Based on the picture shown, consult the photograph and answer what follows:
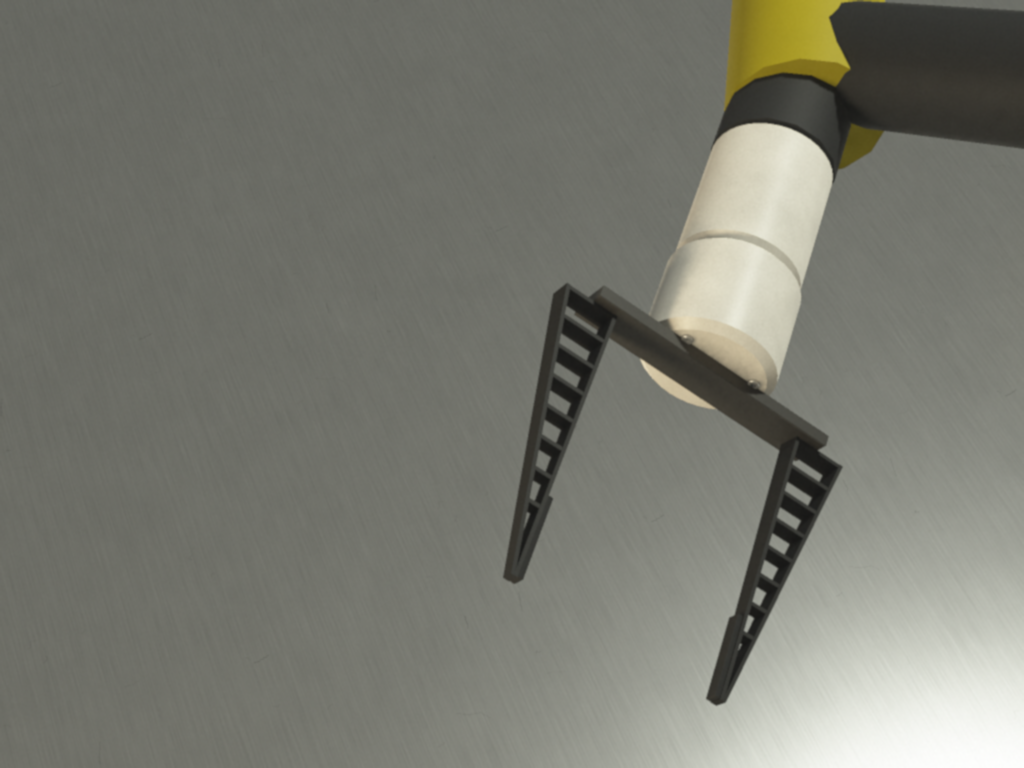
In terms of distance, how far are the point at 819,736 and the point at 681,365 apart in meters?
0.831

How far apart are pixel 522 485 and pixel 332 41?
1384mm

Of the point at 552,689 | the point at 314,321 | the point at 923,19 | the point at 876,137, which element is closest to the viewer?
the point at 923,19

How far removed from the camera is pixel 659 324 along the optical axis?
2.151 ft

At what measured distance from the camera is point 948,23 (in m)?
0.698

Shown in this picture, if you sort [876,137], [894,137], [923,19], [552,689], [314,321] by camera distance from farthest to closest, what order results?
[894,137], [314,321], [552,689], [876,137], [923,19]

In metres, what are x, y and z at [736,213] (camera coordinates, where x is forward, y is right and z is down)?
(0.685, 0.092, -0.070)

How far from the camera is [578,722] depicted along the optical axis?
141.6cm

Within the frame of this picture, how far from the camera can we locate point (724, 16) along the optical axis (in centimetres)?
193.9

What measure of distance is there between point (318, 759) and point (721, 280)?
2.790ft

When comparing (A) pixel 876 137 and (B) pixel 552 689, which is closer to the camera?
(A) pixel 876 137

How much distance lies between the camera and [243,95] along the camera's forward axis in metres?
1.853

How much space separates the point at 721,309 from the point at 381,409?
0.976 metres

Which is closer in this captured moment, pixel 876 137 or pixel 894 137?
pixel 876 137

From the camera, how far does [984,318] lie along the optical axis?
168.0 centimetres

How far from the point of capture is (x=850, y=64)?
72.5 cm

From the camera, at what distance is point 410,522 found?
5.022 ft

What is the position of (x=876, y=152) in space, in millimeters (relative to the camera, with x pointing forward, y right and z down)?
(1814, 398, -252)

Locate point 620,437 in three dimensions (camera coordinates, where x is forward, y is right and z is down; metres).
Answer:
(1.589, 0.104, 0.051)

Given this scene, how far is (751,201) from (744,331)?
67 millimetres

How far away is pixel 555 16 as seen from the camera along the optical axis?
6.350 ft

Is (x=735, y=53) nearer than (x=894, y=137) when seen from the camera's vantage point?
Yes

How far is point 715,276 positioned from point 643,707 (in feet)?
2.713
